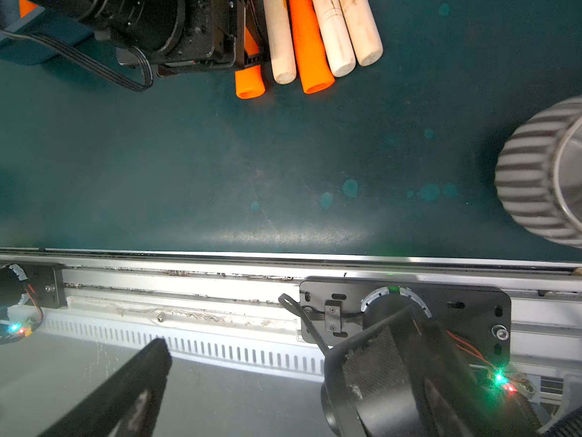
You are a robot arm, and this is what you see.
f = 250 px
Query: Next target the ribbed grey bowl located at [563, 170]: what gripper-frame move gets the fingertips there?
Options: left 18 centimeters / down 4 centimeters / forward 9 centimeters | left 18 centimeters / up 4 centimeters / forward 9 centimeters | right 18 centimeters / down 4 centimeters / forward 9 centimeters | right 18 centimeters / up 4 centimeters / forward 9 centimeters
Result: right 18 centimeters / up 4 centimeters / forward 9 centimeters
